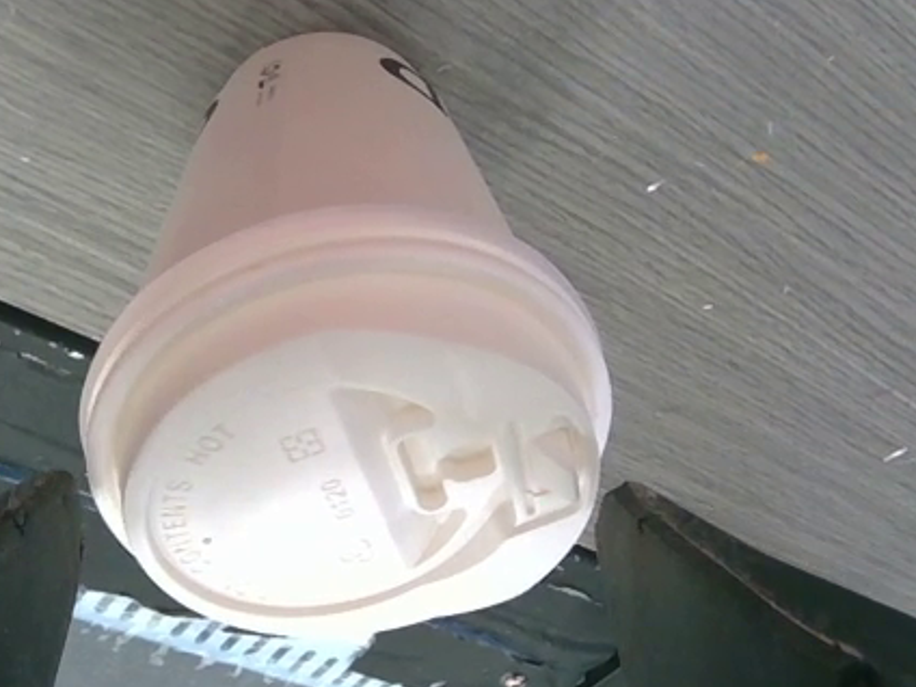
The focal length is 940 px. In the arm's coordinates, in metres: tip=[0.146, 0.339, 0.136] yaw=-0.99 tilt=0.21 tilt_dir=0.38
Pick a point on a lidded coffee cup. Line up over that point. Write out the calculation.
Lidded coffee cup: pixel (348, 433)
Going straight down, the gripper lands at: (336, 482)
Offset right in the picture ≈ 0.003 m
Offset up in the picture ≈ 0.011 m
Picture right, in the arm's axes = (cos(yaw), sin(yaw)) = (cos(-0.99), sin(-0.99)) = (0.549, -0.836)
Picture up, in the arm's axes = (-sin(yaw), cos(yaw)) = (0.836, 0.549)
Move = offset right × picture right + offset up × picture up = 0.003 × (0.549, -0.836) + 0.011 × (0.836, 0.549) = (0.011, 0.004) m
New position = tip + move = (0.146, 0.339) + (0.011, 0.004) = (0.157, 0.343) m
Length of the move = √(0.011² + 0.004²) = 0.012 m
Lined up to begin with (within 0.02 m)? 0.012 < 0.02, so yes
